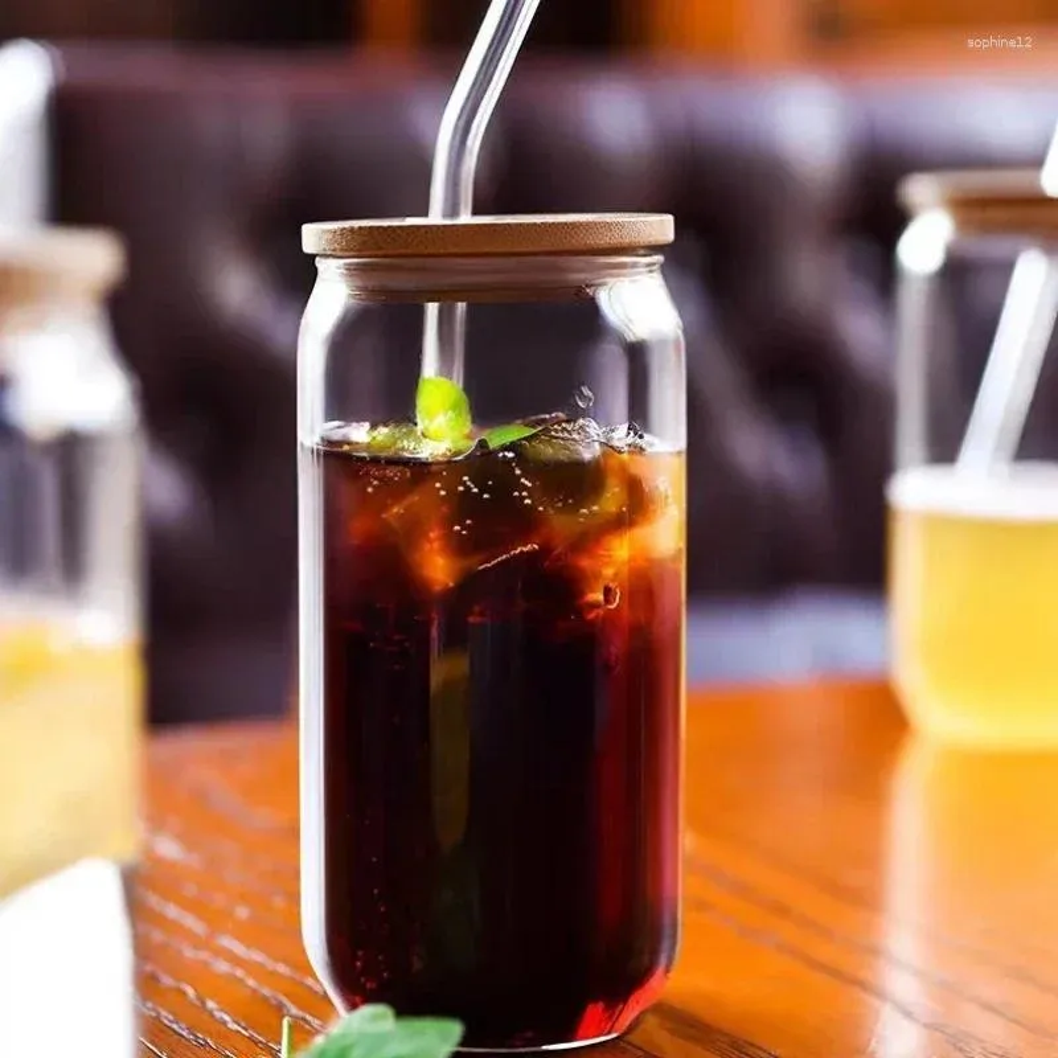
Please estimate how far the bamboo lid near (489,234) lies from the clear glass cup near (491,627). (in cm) 7.5
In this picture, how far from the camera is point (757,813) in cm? 80.0
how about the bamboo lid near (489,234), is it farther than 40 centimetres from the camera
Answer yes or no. yes
